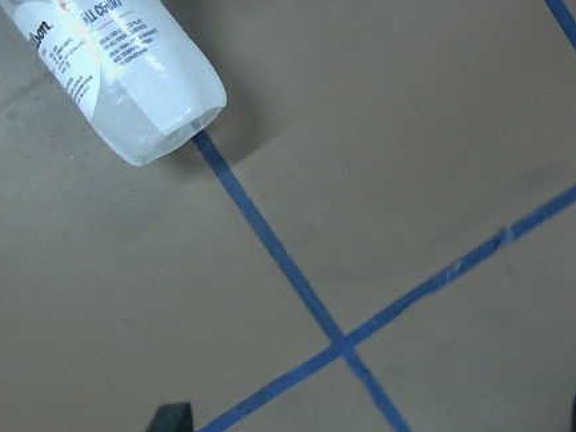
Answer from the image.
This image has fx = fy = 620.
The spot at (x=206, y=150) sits 40 centimetres from the camera.
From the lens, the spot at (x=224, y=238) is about 41 centimetres away.
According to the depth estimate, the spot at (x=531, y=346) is 41 centimetres from the camera.
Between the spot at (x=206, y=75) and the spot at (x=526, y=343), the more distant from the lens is the spot at (x=526, y=343).
